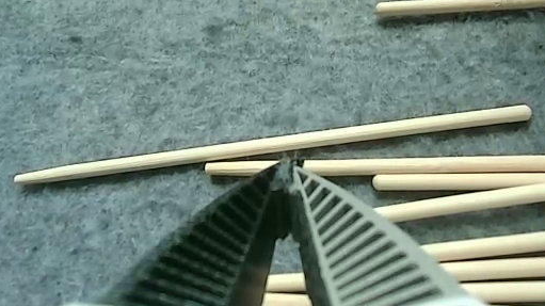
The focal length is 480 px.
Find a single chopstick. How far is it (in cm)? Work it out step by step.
Position in the image: (283, 144)
Edges: (14, 178), (530, 111)
Size in pixels = sqrt((530 - 14)^2 + (178 - 111)^2) = 520 px
Actual size ≈ 19.3 cm
Depth = focal length * actual size / size in pixels = 480 * 19.3 / 520 = 17.8 cm
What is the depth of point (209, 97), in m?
0.192
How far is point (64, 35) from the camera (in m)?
0.214
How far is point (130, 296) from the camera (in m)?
0.081
